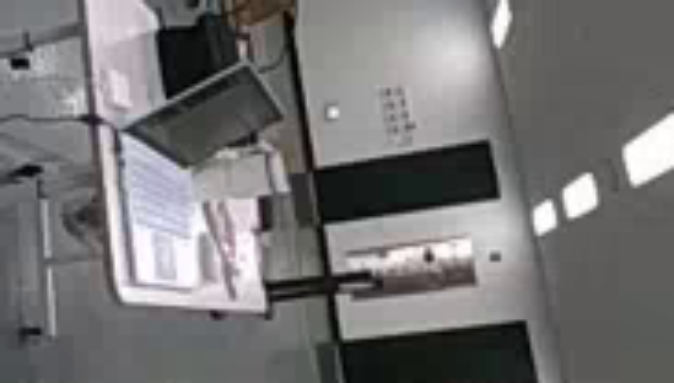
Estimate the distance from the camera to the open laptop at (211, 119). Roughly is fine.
137 centimetres.
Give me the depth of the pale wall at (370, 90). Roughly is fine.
838 centimetres.
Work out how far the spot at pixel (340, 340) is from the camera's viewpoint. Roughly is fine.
883 centimetres.
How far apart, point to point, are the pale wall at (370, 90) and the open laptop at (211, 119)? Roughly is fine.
710 centimetres.
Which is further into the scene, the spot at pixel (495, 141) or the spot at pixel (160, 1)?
The spot at pixel (495, 141).
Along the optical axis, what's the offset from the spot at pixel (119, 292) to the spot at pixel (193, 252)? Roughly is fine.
42 centimetres.
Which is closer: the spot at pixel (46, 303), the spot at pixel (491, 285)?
The spot at pixel (46, 303).
